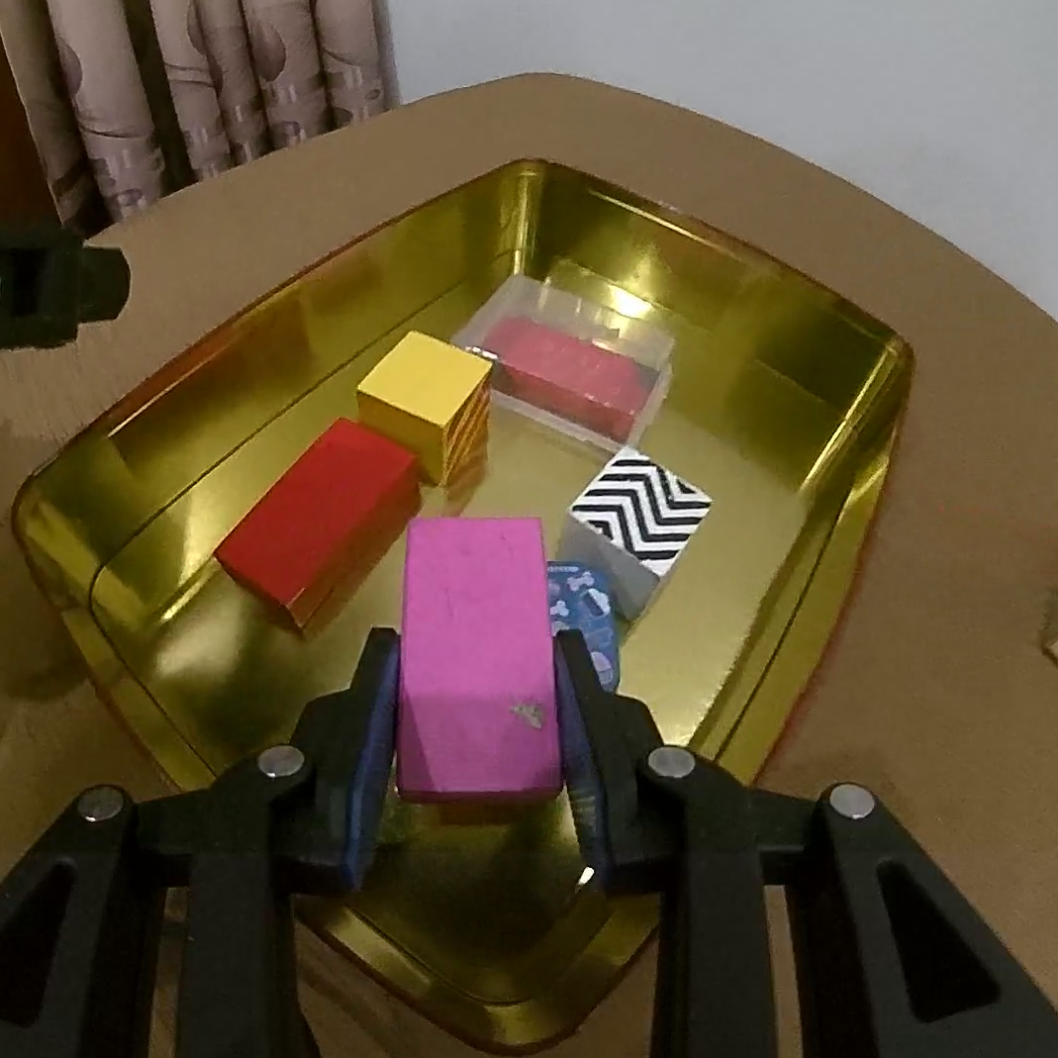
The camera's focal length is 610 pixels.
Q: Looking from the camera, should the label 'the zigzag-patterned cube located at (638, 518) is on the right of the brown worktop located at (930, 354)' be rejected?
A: yes
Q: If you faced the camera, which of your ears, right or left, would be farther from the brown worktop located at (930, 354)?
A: right
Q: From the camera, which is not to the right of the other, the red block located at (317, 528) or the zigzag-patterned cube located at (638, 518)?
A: the red block
